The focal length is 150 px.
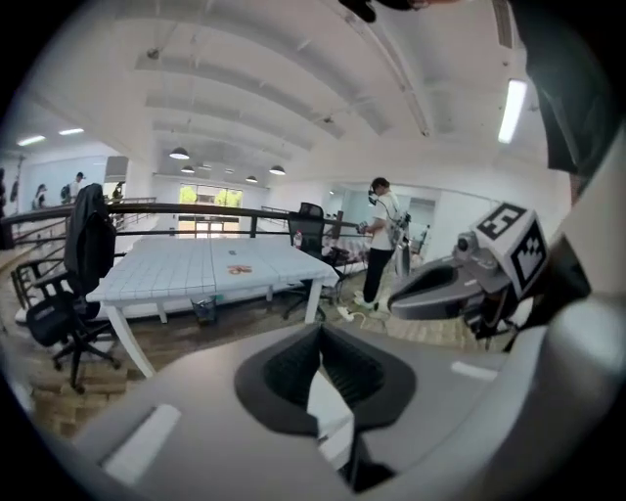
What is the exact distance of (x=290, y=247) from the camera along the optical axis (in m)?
1.234

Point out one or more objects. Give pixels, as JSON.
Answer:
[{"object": "chair", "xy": [86, 245]}]

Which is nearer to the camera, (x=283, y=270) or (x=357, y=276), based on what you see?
(x=283, y=270)

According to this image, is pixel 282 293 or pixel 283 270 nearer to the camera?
pixel 283 270

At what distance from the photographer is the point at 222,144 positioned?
13.253ft

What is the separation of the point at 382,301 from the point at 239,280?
1.938 m

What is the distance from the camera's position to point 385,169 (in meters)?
3.138

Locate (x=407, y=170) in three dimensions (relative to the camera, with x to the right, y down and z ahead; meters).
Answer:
(2.058, -1.815, 2.797)

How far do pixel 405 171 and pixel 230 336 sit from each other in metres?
4.133

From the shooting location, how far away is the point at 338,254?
1653 millimetres

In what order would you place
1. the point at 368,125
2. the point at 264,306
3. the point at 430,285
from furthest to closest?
the point at 368,125, the point at 264,306, the point at 430,285

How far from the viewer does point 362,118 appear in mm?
2714

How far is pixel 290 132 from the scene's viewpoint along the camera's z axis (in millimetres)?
3860

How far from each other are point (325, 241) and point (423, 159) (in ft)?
9.764

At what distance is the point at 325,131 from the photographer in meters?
3.624

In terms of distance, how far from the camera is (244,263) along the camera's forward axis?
752 millimetres

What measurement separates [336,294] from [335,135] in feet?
14.253

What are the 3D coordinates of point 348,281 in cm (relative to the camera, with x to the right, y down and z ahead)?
(55.5, 52.6, 247.5)
